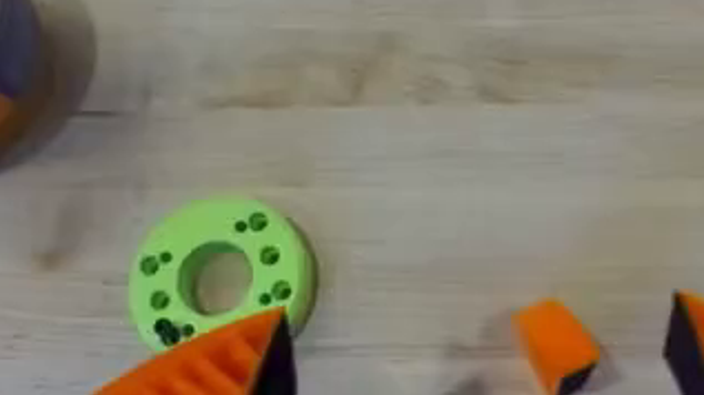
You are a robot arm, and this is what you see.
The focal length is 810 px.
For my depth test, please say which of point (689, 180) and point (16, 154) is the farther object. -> Point (16, 154).
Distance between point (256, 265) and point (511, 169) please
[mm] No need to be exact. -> Approx. 139 mm.
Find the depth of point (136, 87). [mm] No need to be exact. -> Approx. 481 mm.
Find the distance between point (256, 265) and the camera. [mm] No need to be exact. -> Approx. 410 mm.
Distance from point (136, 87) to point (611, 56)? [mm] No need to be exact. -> Approx. 264 mm.
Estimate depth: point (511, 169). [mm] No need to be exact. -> Approx. 421 mm.
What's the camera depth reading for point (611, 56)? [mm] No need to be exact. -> Approx. 431 mm.
